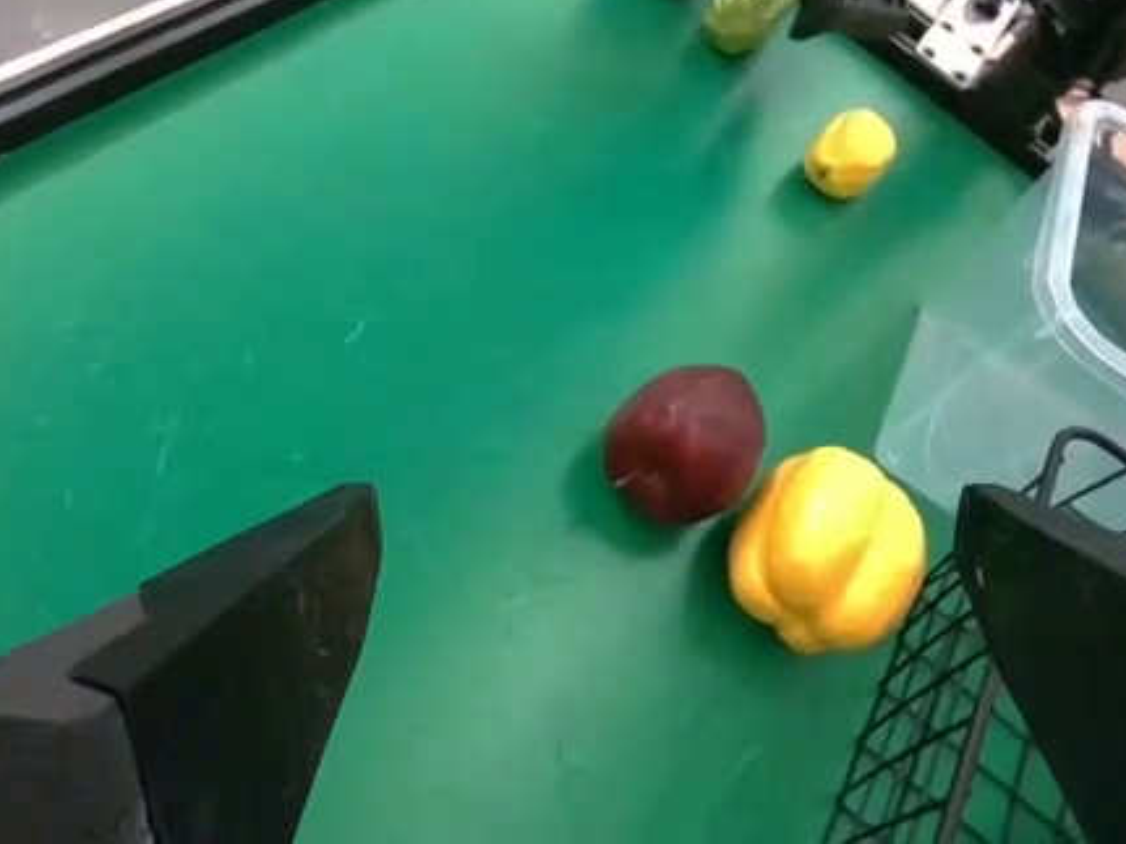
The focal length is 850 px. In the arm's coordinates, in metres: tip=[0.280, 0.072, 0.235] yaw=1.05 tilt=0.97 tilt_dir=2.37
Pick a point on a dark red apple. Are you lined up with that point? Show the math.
Dark red apple: pixel (688, 442)
Spot straight below the gripper: (408, 785)
Offset right in the picture: about 0.090 m
Offset up in the picture: about 0.124 m
Picture right, in the arm's axes = (cos(yaw), sin(yaw)) = (cos(1.05), sin(1.05)) = (0.498, 0.867)
Picture up, in the arm's axes = (-sin(yaw), cos(yaw)) = (-0.867, 0.498)
Move = offset right * picture right + offset up * picture up = 0.090 * (0.498, 0.867) + 0.124 * (-0.867, 0.498) = (-0.063, 0.140) m
Target = tip + move = (0.280, 0.072) + (-0.063, 0.140) = (0.217, 0.212) m
Distance to move = sqrt((-0.063)^2 + 0.140^2) = 0.154 m
Lined up (within 0.02 m)? 0.154 >= 0.02, so no
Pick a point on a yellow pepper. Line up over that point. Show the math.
Yellow pepper: pixel (829, 552)
Spot straight below the gripper: (408, 785)
Offset right in the picture: about 0.146 m
Offset up in the picture: about 0.083 m
Picture right, in the arm's axes = (cos(yaw), sin(yaw)) = (cos(1.05), sin(1.05)) = (0.498, 0.867)
Picture up, in the arm's axes = (-sin(yaw), cos(yaw)) = (-0.867, 0.498)
Move = offset right * picture right + offset up * picture up = 0.146 * (0.498, 0.867) + 0.083 * (-0.867, 0.498) = (0.001, 0.168) m
Target = tip + move = (0.280, 0.072) + (0.001, 0.168) = (0.281, 0.240) m
Distance to move = sqrt(0.001^2 + 0.168^2) = 0.168 m
Lined up to begin with (within 0.02 m)? 0.168 >= 0.02, so no
